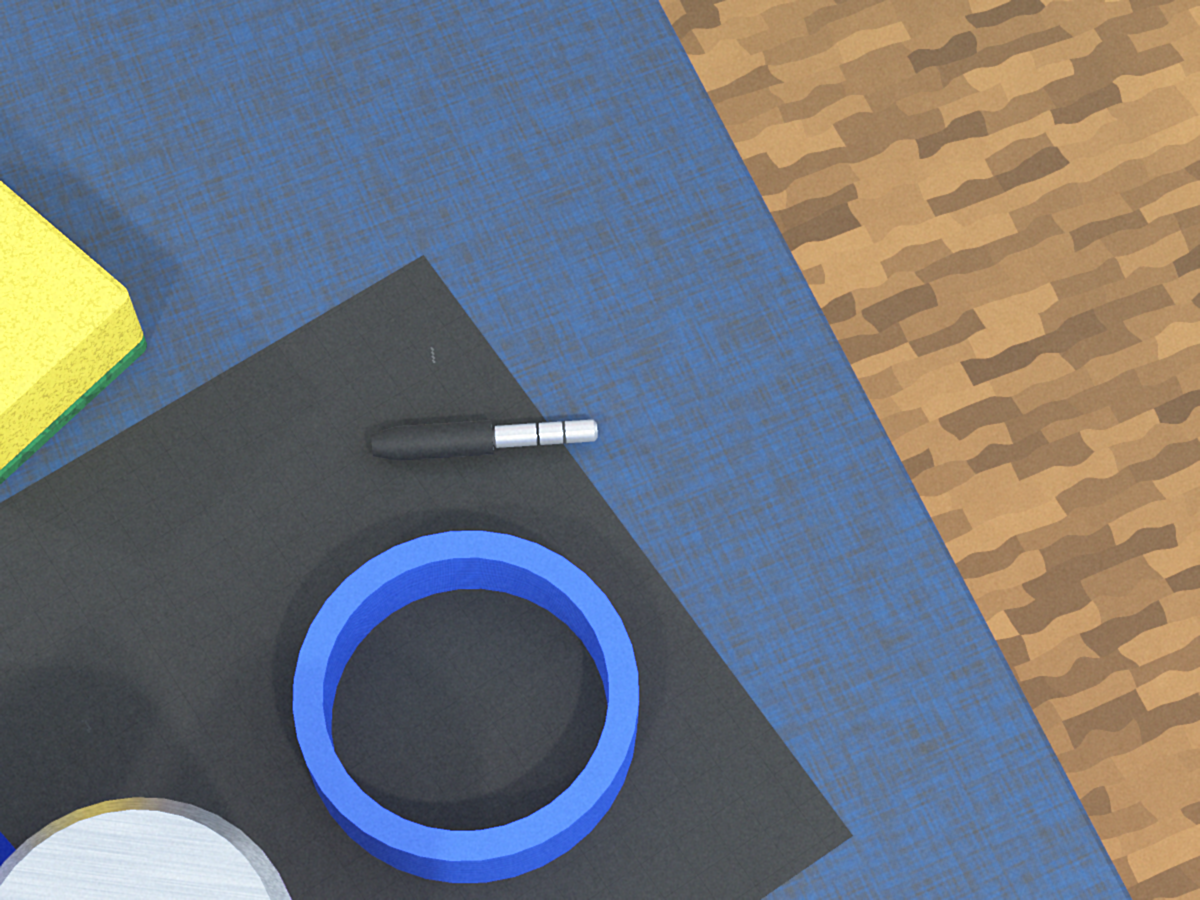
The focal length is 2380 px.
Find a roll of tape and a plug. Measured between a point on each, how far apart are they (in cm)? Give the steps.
Roll of tape: at (422, 579), depth ~ 65.3 cm
Plug: at (474, 438), depth ~ 67.5 cm
Offset in the image plane ~ 4.1 cm
Depth offset = 67.5 - 65.3 = 2.2 cm
Total distance = sqrt(offset in the image plane**2 + depth offset**2) = sqrt(4.1**2 + 2.2**2) = 4.7 cm
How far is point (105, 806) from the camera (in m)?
0.530
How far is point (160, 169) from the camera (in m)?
0.721
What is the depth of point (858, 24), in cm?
158.4
